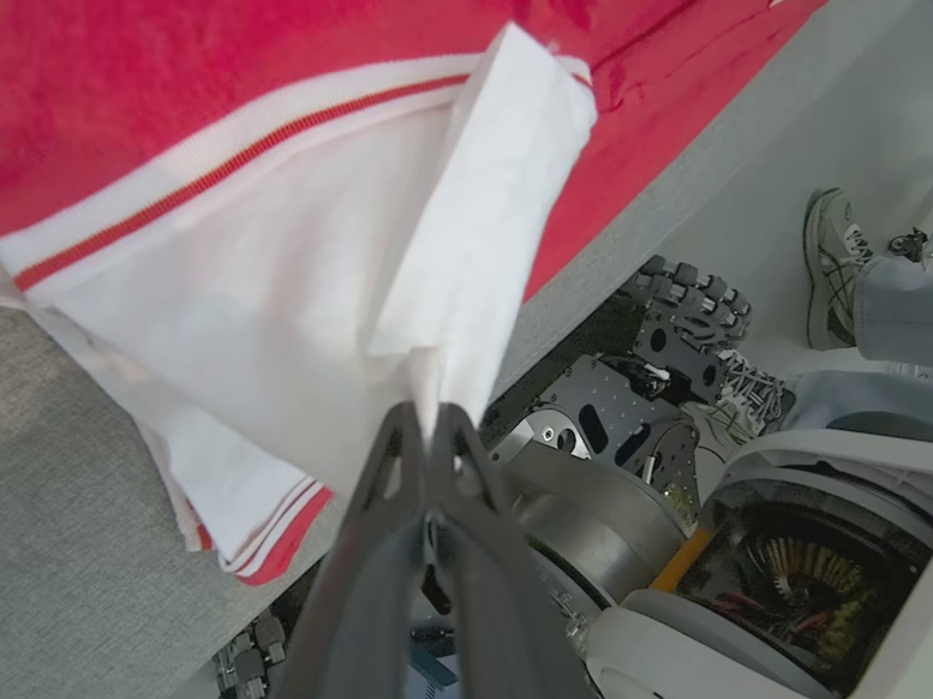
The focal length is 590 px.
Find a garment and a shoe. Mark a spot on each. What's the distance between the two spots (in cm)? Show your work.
Garment: pixel (161, 96), depth ≈ 14.8 cm
Shoe: pixel (839, 252), depth ≈ 98.3 cm
Difference across the image ≈ 76.0 cm
Depth difference = 98.3 − 14.8 = 83.5 cm
Straight-line distance = √(difference across the image² + depth difference²) = √(76.0² + 83.5²) = 112.9 cm
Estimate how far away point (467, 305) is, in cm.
12.4
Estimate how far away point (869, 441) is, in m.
0.33
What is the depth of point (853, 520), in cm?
31.8
